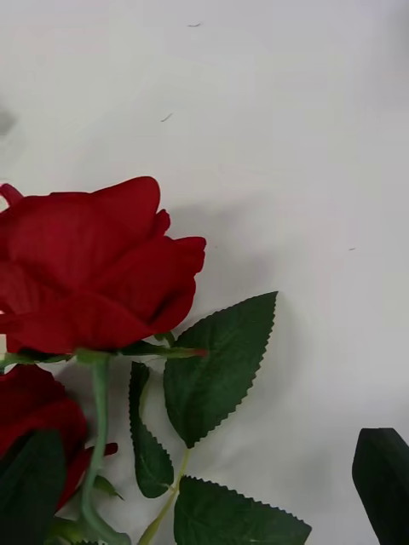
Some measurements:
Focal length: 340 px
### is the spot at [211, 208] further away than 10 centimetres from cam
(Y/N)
Y.

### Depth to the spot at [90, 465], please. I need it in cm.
14.8

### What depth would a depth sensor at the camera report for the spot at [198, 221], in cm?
15.9

